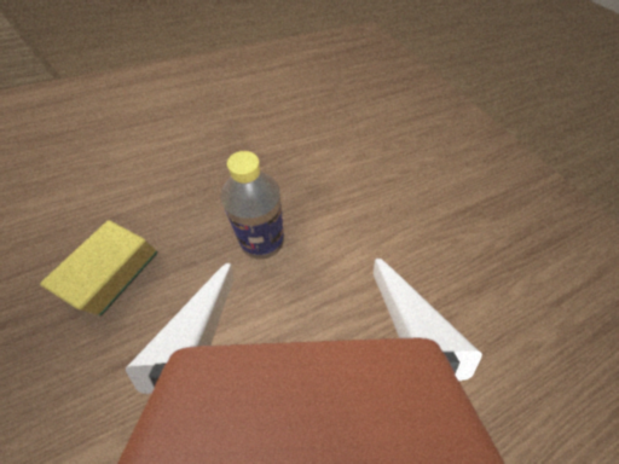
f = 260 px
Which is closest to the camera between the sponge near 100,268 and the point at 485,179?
The sponge near 100,268.
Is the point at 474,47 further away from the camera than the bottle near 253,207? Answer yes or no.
Yes.
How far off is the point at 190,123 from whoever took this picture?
510 mm.
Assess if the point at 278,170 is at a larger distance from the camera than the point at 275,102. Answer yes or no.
No.
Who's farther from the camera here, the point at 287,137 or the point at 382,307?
The point at 287,137.
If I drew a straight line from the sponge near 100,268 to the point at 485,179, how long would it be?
618 mm.
